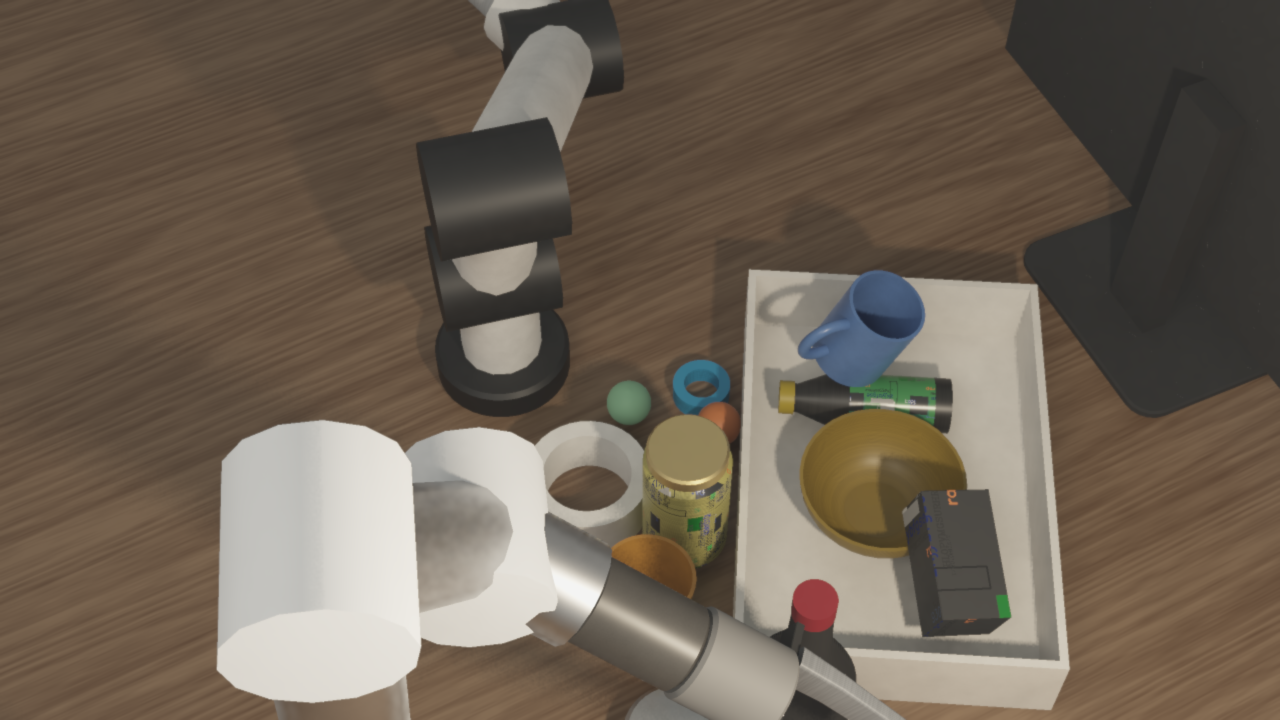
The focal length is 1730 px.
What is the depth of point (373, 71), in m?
1.826
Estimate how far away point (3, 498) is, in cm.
152.0
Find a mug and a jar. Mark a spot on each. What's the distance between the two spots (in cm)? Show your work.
Mug: at (857, 344), depth ≈ 146.5 cm
Jar: at (688, 485), depth ≈ 136.6 cm
Offset in the image plane ≈ 18.4 cm
Depth offset = 146.5 - 136.6 = 9.9 cm
Total distance = √(offset in the image plane² + depth offset²) = √(18.4² + 9.9²) = 20.9 cm
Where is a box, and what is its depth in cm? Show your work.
Location: (956, 563)
Edge pixels: (945, 490), (968, 634)
Apparent size = √((968 - 945)² + (634 - 490)²) = 146 px
True size ≈ 11.5 cm
Distance = focal length · true size / apparent size = 1730 · 11.5 / 146 = 136.3 cm
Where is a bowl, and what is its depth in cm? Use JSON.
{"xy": [874, 477], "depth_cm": 152.2}
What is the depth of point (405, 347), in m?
1.615
